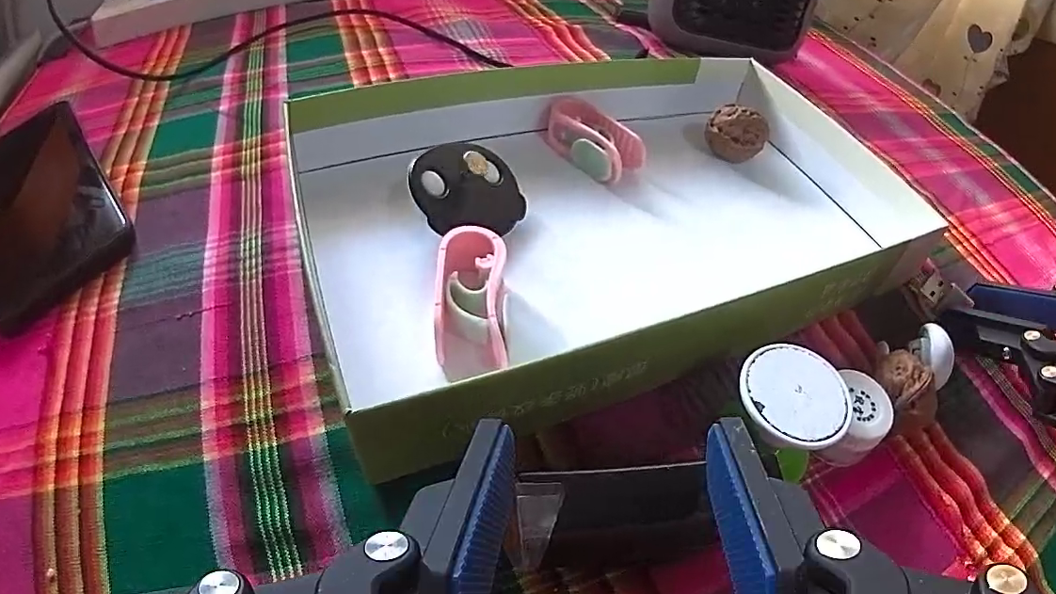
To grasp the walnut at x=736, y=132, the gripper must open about 3.0 cm.
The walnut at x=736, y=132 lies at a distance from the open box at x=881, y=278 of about 9.8 cm.
